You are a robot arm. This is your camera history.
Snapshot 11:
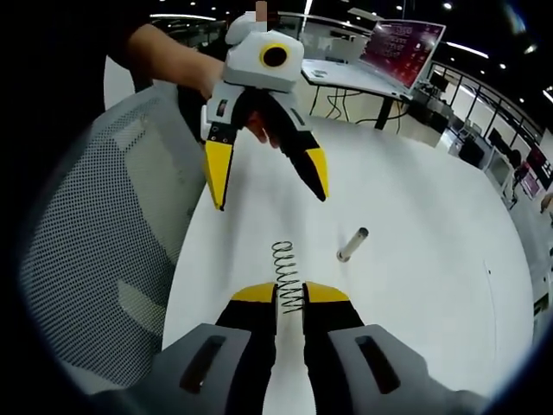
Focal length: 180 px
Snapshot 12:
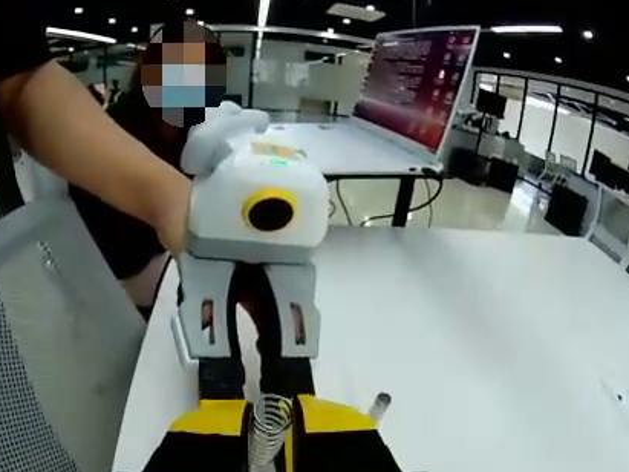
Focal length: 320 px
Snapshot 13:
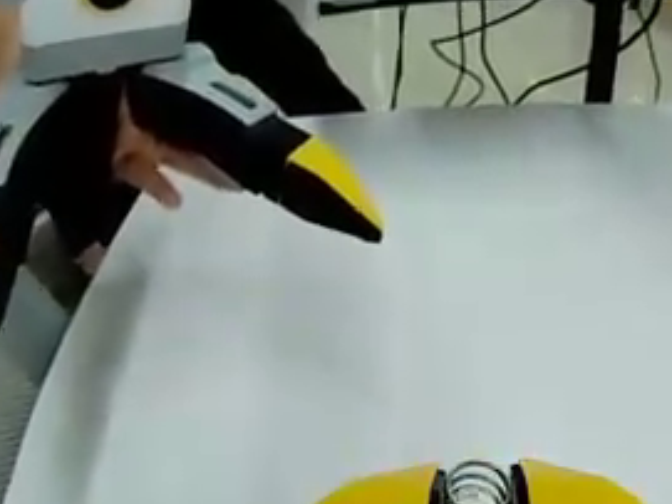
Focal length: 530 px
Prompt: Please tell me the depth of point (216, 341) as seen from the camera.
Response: 10.2 inches.

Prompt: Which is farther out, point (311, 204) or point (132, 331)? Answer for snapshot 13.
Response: Point (132, 331).

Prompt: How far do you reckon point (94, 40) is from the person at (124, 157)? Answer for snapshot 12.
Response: 245.7 inches.

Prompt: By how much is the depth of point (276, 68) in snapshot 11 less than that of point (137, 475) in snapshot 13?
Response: 2.2 inches.

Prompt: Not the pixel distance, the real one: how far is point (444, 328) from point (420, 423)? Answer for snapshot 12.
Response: 5.9 inches.

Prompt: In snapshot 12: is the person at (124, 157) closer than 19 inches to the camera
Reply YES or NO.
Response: YES.

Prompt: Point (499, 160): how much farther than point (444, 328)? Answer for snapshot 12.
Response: 160.2 inches.

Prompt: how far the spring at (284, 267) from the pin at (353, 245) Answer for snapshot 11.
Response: 3.1 inches.

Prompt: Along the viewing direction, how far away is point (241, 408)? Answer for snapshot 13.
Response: 8.8 inches.

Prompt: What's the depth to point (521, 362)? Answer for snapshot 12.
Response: 12.7 inches.

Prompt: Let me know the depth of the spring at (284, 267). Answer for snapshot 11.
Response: 7.7 inches.

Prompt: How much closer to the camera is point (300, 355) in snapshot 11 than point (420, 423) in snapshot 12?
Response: 4.4 inches.

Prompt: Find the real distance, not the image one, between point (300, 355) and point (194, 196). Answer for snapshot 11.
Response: 9.9 inches.

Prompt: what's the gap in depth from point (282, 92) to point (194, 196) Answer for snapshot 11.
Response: 3.2 inches.

